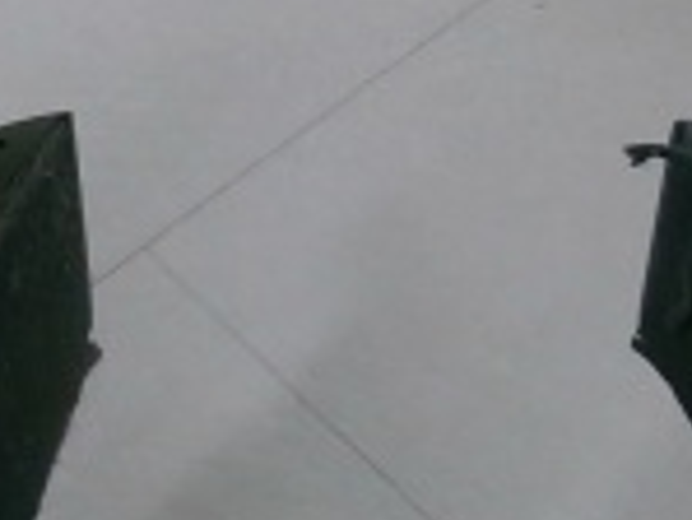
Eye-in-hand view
Less than 90 millimetres from the camera: is that where the gridded cover at (364, 429) is?
a) Yes
b) No
b
Checking: how far is pixel (11, 58) from my camera right now?
a) 695 millimetres
b) 182 millimetres
c) 356 millimetres
b
Depth estimate for pixel (299, 294), please.
a) 162 millimetres
b) 98 millimetres
c) 59 millimetres
d) 36 millimetres
a
In this picture, how far from the camera is pixel (262, 146)?
a) 177 millimetres
b) 327 millimetres
a
Give the depth of pixel (499, 197) relative to the camera.
a) 176 millimetres
b) 301 millimetres
a
What depth would a depth sensor at the camera report for pixel (220, 266)?
a) 163 millimetres
b) 314 millimetres
a
Tell me the distance from the viewpoint to pixel (127, 262).
a) 161 millimetres
b) 305 millimetres
a
Give the depth of pixel (76, 90) relative to the camera.
a) 180 millimetres
b) 385 millimetres
a
